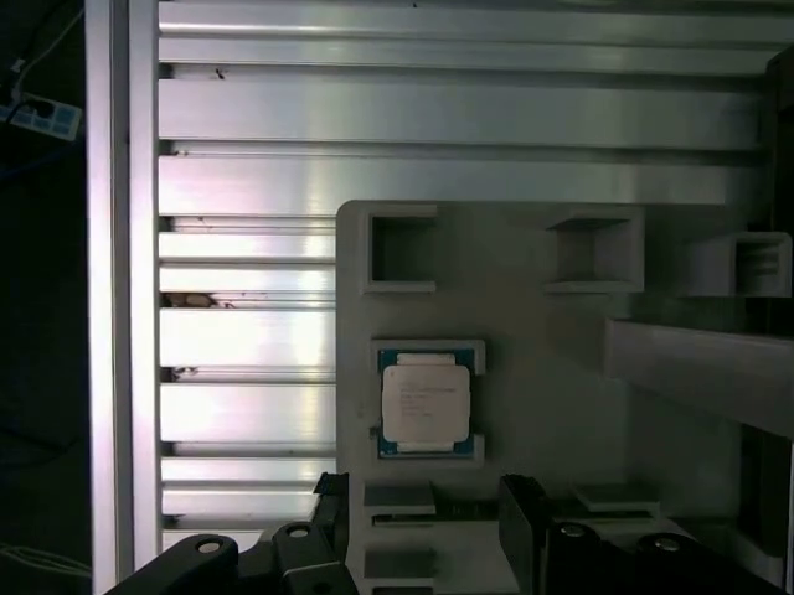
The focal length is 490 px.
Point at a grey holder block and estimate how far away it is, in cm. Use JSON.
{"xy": [599, 241], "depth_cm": 24.5}
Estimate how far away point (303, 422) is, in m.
0.260
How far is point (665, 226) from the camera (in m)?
0.256
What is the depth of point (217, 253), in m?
0.256
